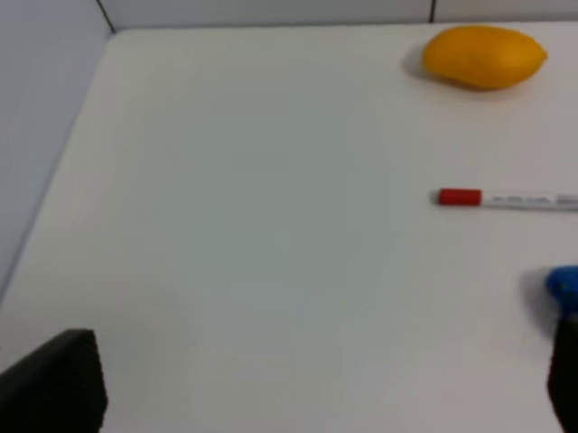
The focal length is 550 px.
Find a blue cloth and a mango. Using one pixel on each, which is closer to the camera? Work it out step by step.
Blue cloth: pixel (564, 284), depth: about 44.8 cm
Mango: pixel (484, 55), depth: about 54.7 cm
Comparison: 44.8 < 54.7
Answer: blue cloth
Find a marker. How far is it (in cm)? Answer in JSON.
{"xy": [506, 198], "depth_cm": 51.1}
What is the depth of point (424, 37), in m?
0.639
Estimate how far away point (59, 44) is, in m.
0.583
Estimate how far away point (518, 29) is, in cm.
62.6
